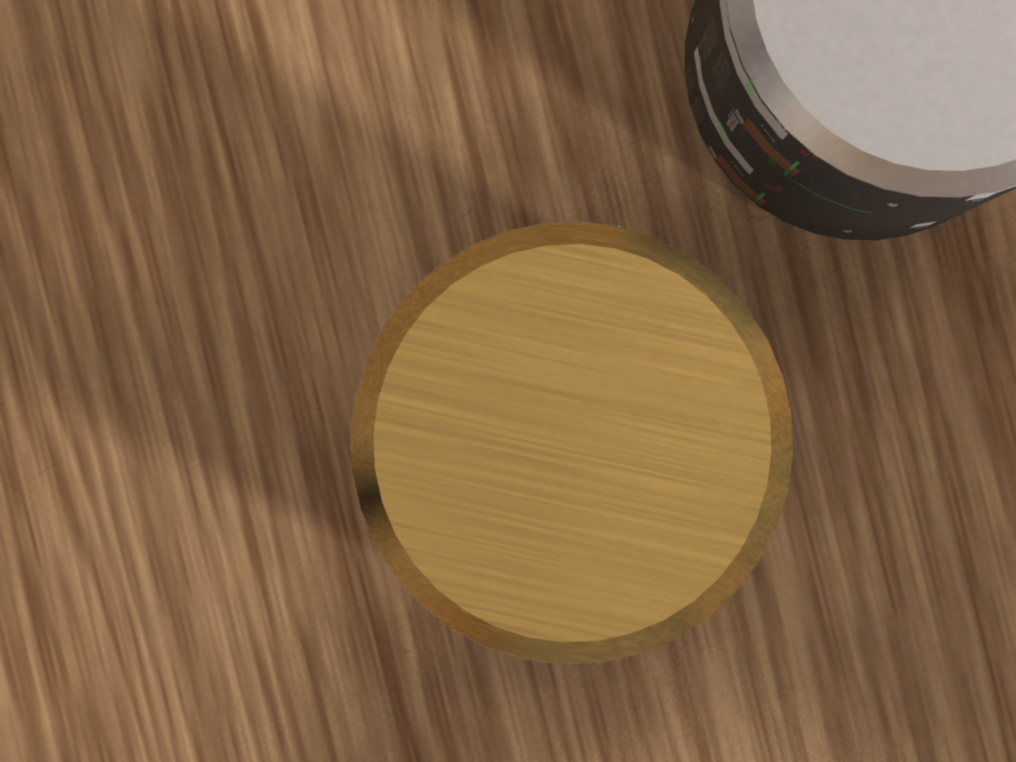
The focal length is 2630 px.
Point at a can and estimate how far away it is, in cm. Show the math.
Pixel: (571, 443)
Opposite edges: (524, 228), (619, 658)
Apparent size = √((619 - 524)² + (658 - 228)²) = 440 px
Actual size ≈ 7.3 cm
Distance from the camera = focal length × actual size / apparent size = 2630 × 7.3 / 440 = 43.6 cm
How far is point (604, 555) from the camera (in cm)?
43.4
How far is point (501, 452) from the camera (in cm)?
43.5
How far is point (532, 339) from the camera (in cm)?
43.5
